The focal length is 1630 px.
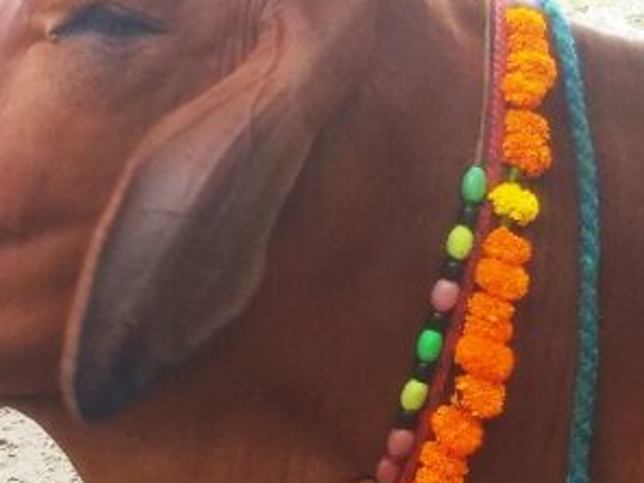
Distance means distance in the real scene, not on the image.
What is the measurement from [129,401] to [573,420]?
0.49 meters

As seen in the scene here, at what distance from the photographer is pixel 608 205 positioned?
5.91ft

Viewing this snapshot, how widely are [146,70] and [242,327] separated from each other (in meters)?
0.29

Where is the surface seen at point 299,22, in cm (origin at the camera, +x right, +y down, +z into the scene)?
(-2, -23, 169)

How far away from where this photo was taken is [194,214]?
162cm

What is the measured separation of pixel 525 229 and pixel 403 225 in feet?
0.44

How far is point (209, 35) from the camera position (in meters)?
1.70

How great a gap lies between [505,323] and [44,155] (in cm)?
52

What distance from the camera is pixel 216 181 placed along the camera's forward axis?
1622 millimetres

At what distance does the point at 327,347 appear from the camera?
174cm

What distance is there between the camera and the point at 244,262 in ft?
5.44

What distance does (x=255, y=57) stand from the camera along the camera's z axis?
66.5 inches

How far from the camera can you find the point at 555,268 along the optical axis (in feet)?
5.82

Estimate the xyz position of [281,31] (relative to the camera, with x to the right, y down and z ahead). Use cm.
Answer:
(-4, -22, 169)

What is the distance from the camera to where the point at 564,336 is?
5.86 ft

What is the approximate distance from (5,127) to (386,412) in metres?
0.51

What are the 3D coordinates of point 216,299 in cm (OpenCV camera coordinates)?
(-11, 6, 166)

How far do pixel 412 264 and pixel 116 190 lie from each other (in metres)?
0.33
